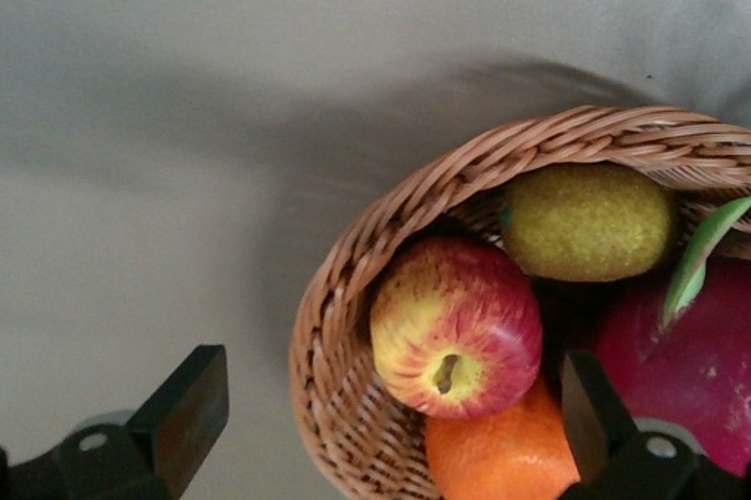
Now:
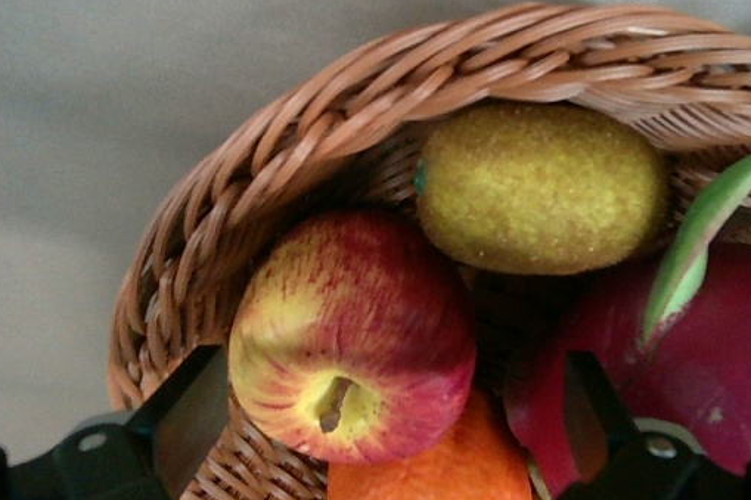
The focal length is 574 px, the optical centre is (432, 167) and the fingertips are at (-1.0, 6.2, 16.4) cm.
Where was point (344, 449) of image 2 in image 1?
[453, 406]
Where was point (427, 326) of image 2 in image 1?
[515, 318]
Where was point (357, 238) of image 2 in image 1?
[461, 258]
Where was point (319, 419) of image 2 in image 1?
[437, 385]
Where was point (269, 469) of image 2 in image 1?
[380, 432]
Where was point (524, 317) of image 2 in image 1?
[570, 314]
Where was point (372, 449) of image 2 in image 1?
[473, 406]
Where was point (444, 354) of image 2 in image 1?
[527, 337]
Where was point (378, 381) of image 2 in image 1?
[482, 356]
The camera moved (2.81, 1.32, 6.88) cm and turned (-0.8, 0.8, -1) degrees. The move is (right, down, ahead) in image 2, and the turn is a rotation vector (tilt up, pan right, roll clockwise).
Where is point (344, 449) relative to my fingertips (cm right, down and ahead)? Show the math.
Match in image 1: (453, 406)
Lens distortion: small
Without the rotation = (453, 406) rotated by (0.8, -0.8, 1) degrees = (441, 397)
Shift in x = 441 - 344 = 97 px
Pixels from centre = 441 - 432 = 9 px
Depth = (focal length * move right - pixels from centre * move ahead) / shift = (574 * 2.81 - 9 * 6.88) / 97 = (1612.94 - 61.92) / 97 = 1551.02 / 97 = 16.0 cm
Right of the camera = (x - centre x) * depth / focal length = (344 - 432) * 16.0 / 574 = -2.5 cm
Down from the camera = (y - centre y) * depth / focal length = (449 - 167) * 16.0 / 574 = 7.9 cm
Offset = (right, down, depth) - fingertips = (-2.5, 7.9, 16.0) - (-1.0, 6.2, 16.4) = (-1.5, 1.7, -0.4) cm
Between the fingers? maybe
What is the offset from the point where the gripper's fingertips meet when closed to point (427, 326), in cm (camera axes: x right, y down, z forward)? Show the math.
Match in image 1: (515, 318)
Lens distortion: small
Without the rotation = (515, 318) rotated by (0.8, -0.8, 1) degrees = (504, 311)
Shift in x = 504 - 427 = 77 px
Pixels from centre = 504 - 432 = 72 px
Depth = (focal length * move right - pixels from centre * move ahead) / shift = (574 * 2.81 - 72 * 6.88) / 77 = (1612.94 - 495.36) / 77 = 1117.58 / 77 = 14.5 cm
Right of the camera = (x - centre x) * depth / focal length = (427 - 432) * 14.5 / 574 = -0.1 cm
Down from the camera = (y - centre y) * depth / focal length = (326 - 167) * 14.5 / 574 = 4.0 cm
Offset = (right, down, depth) - fingertips = (-0.1, 4.0, 14.5) - (-1.0, 6.2, 16.4) = (0.9, -2.2, -1.9) cm
Between the fingers? no
